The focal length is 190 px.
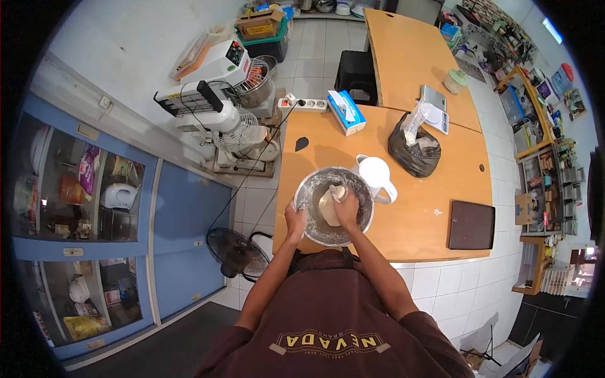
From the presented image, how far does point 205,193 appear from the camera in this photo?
45.48 inches

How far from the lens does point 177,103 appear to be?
81.4cm

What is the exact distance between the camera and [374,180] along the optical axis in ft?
1.93

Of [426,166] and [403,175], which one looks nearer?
[426,166]

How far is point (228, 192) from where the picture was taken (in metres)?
1.47

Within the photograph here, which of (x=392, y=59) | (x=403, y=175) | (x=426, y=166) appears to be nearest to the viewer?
(x=426, y=166)

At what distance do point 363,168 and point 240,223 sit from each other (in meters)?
1.24

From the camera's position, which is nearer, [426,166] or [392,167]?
[426,166]

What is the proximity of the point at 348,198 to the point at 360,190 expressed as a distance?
8.4 cm

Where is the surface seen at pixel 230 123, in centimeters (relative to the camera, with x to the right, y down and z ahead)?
(-43.9, -42.4, 101.2)

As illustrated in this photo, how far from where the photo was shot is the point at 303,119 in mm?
853

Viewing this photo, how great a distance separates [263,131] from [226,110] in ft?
1.08

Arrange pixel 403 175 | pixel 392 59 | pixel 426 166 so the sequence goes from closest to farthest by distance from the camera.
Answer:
pixel 426 166 → pixel 403 175 → pixel 392 59

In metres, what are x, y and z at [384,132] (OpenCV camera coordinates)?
(0.361, -0.294, 0.817)

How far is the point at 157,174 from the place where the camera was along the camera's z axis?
69.0cm

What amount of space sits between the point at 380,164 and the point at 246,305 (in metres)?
0.56

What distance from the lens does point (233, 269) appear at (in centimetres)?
118.6

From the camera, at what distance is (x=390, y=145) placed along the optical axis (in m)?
0.79

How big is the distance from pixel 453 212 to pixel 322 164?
2.231 feet

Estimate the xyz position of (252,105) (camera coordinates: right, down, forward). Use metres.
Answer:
(-0.451, -0.757, 1.449)

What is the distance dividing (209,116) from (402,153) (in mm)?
1010

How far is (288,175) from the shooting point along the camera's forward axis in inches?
32.70

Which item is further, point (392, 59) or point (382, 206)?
point (392, 59)
